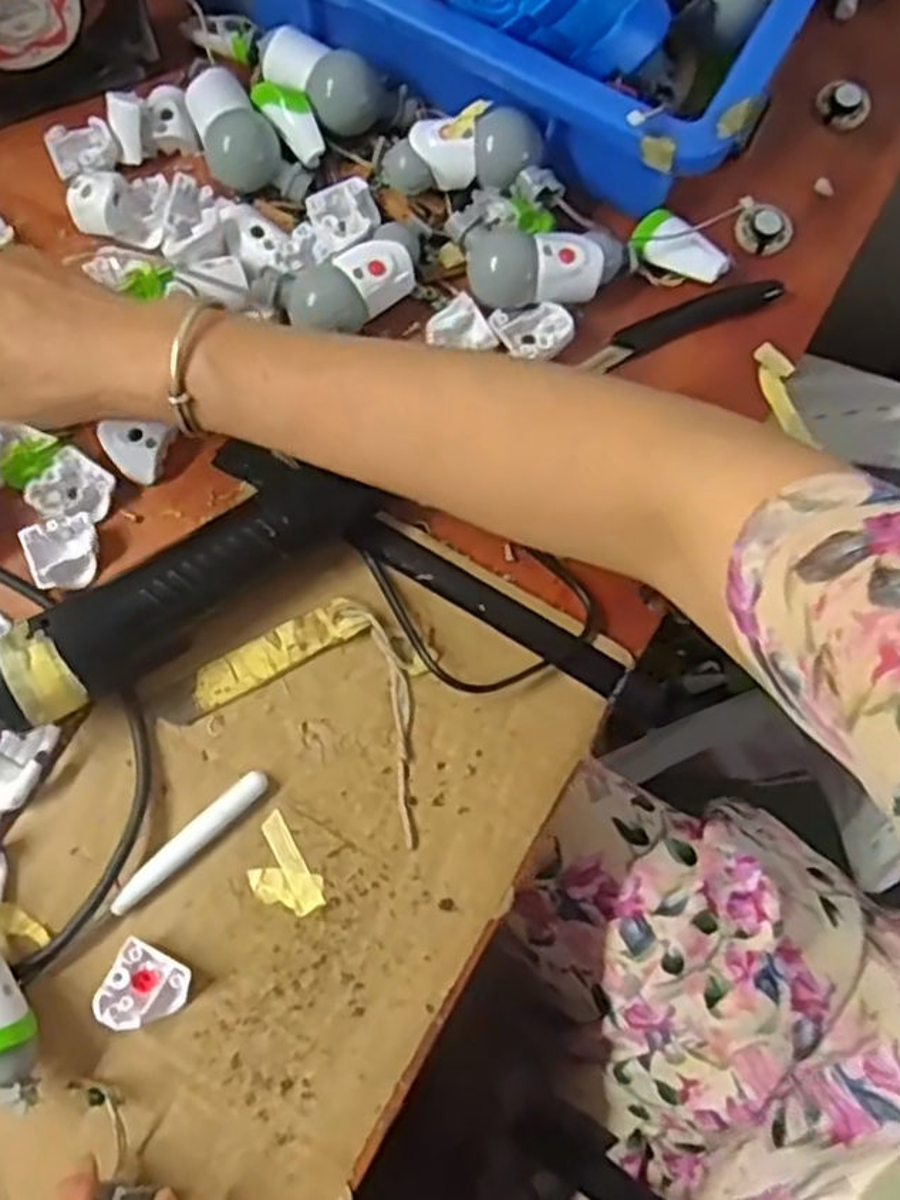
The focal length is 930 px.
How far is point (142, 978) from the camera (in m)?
0.370
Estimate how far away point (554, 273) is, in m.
0.429
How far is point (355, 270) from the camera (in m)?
0.428
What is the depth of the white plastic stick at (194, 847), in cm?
39.0
